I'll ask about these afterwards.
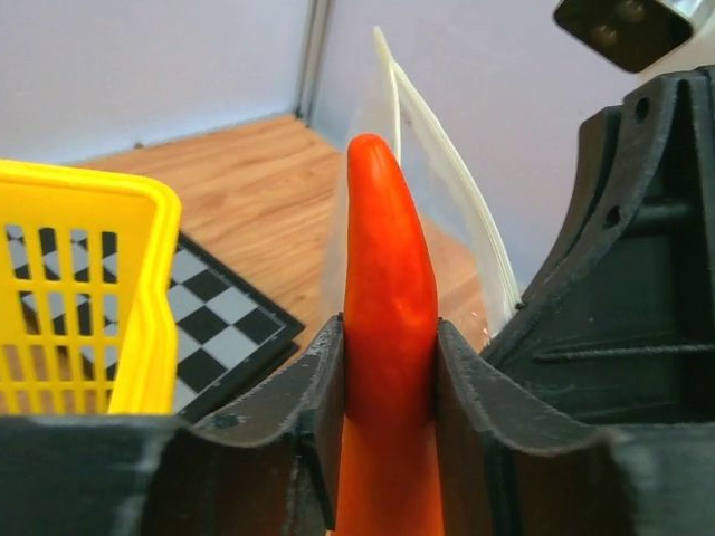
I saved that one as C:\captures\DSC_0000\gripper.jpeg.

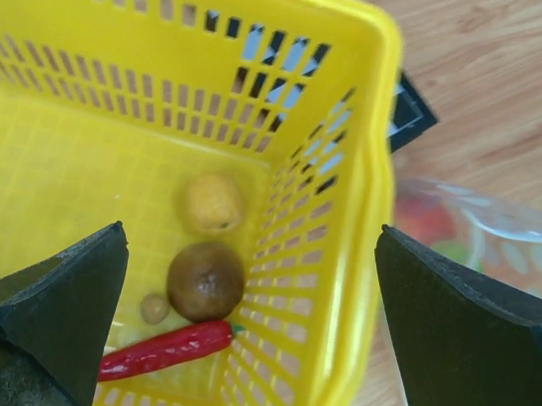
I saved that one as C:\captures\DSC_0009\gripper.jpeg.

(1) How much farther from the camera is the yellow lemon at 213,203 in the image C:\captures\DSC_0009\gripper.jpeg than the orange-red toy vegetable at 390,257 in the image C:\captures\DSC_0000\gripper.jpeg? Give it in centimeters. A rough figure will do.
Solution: 28 cm.
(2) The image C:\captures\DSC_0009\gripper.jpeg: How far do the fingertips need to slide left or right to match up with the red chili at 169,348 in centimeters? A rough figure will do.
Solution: Left by 8 cm.
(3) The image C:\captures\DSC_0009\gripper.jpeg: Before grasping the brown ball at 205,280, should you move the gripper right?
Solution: No.
